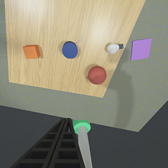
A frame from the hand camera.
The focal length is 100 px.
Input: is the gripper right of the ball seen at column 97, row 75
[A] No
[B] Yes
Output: [A] No
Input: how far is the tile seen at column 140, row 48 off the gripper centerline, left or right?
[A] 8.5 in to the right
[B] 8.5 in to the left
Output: [A] 8.5 in to the right
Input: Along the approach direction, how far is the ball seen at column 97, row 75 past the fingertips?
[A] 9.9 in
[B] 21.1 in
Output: [A] 9.9 in
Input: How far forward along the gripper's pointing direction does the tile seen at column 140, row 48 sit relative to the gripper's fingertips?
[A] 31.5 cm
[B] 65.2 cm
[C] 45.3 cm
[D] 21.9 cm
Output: [A] 31.5 cm
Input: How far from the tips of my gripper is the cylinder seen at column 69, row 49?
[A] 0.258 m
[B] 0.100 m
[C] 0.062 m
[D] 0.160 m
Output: [A] 0.258 m
